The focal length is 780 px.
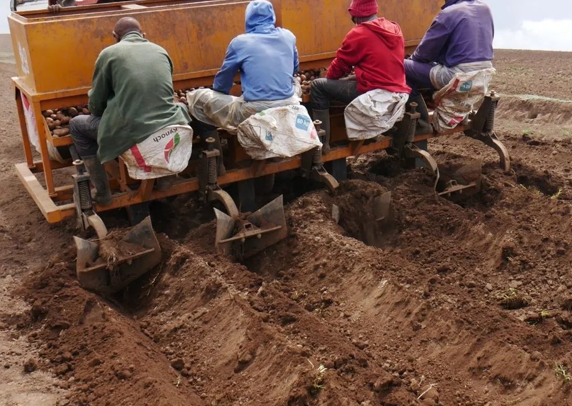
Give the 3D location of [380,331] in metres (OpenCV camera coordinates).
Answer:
(0.56, 0.76, 4.59)

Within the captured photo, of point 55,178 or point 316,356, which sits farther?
point 55,178

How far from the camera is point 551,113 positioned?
10.0 metres

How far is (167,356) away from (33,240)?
2289 millimetres

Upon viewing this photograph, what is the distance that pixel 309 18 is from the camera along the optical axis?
6.66m

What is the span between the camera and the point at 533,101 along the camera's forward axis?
10357 millimetres

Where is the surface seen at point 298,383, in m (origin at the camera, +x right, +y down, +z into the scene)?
(0.07, 0.90, 3.88)

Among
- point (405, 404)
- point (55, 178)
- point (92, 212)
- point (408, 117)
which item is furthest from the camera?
point (55, 178)

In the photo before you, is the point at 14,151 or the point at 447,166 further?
the point at 14,151

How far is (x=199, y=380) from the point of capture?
4.28 metres

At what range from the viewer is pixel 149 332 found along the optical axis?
4.88m

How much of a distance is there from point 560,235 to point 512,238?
0.43 m

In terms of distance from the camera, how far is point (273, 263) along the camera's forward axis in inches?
220

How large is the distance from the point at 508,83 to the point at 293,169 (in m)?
6.85

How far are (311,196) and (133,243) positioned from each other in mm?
1450

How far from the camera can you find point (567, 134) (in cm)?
933

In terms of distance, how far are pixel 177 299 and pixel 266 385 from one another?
1.25 m

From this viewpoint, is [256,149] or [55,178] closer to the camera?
[256,149]

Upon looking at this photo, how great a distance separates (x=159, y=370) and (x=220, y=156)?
2.01 meters

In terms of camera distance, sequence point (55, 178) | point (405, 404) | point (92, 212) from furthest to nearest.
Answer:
point (55, 178) > point (92, 212) > point (405, 404)

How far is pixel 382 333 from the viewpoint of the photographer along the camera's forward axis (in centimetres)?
456

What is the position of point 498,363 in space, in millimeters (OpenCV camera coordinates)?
(1142, 864, 4128)

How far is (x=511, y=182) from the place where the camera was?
6.71 metres
